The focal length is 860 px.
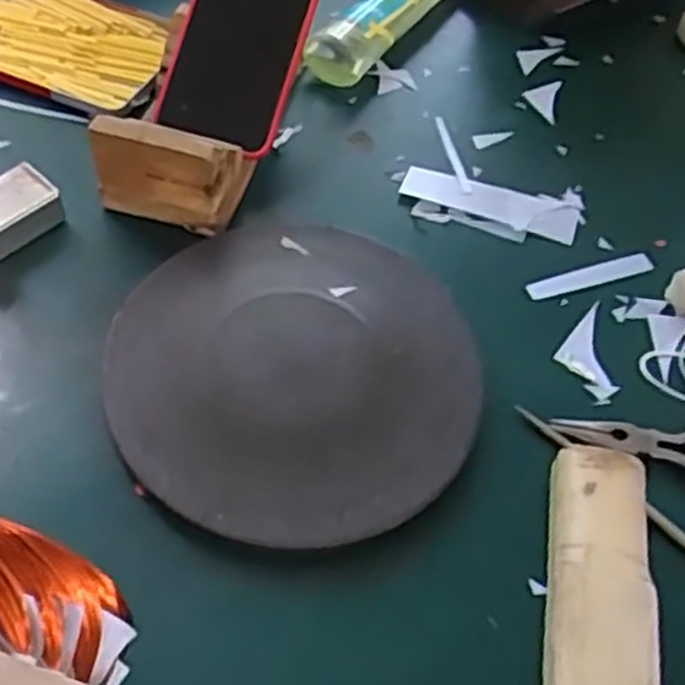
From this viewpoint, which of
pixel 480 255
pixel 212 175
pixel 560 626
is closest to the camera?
pixel 560 626

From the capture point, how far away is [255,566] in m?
0.415

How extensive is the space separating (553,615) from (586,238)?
0.251 m

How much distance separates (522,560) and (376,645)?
79mm

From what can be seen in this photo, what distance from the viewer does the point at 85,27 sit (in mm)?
618

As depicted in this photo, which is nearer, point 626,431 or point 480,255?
point 626,431

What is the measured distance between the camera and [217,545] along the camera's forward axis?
41.8cm

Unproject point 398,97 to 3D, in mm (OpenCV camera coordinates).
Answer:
(41, -180, 617)

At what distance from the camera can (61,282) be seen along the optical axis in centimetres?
50.8

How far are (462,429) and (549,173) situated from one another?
0.214 meters

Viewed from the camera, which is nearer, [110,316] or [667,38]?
[110,316]

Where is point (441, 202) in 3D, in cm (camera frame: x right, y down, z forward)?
(6.3, -9.0, 55.1)

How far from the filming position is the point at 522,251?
0.537 m

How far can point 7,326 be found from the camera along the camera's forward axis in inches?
19.20

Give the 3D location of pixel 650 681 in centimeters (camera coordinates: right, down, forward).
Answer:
(11.7, 12.9, 36.1)

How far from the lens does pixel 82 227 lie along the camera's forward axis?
527 mm

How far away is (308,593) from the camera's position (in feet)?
1.338

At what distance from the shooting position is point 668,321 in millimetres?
510

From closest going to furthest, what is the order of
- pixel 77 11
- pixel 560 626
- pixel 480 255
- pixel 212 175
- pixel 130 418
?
pixel 560 626
pixel 130 418
pixel 212 175
pixel 480 255
pixel 77 11

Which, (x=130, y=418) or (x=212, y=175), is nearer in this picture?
(x=130, y=418)

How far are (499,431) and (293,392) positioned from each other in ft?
0.355

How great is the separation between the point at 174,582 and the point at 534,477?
18.1 centimetres

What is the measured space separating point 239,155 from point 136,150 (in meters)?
0.069
